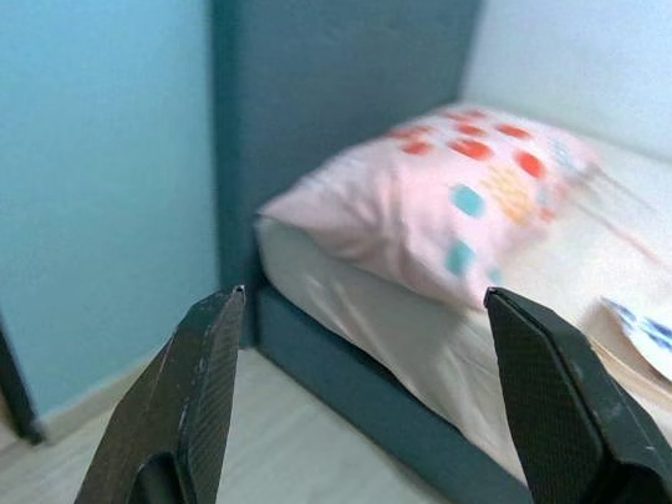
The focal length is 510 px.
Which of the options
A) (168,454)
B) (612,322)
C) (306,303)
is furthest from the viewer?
(306,303)

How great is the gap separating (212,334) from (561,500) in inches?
2.44

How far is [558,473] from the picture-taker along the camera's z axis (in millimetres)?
82

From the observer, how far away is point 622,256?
0.913 meters

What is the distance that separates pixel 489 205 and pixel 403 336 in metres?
0.261

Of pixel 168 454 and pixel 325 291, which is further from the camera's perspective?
pixel 325 291

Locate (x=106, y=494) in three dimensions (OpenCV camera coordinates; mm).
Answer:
(-28, 30, 63)

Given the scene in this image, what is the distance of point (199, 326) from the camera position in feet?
0.294

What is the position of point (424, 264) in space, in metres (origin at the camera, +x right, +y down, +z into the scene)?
(0.127, 0.018, 0.733)

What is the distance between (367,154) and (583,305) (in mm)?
417

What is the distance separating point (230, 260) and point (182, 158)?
0.849 ft

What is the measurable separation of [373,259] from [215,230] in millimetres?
409

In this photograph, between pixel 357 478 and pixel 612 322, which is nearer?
pixel 612 322

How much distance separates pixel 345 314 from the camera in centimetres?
94.4

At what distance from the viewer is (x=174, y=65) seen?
2.710 feet

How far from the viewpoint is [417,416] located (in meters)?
0.949

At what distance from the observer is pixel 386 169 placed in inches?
32.43

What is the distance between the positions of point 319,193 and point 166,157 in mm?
287

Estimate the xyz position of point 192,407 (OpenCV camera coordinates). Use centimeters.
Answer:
(-2.1, 2.3, 7.4)

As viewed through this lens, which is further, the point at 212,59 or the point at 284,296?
the point at 284,296

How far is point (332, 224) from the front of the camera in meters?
0.845

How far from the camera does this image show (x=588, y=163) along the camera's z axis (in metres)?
1.089

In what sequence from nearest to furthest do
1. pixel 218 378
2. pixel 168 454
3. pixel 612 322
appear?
pixel 168 454
pixel 218 378
pixel 612 322
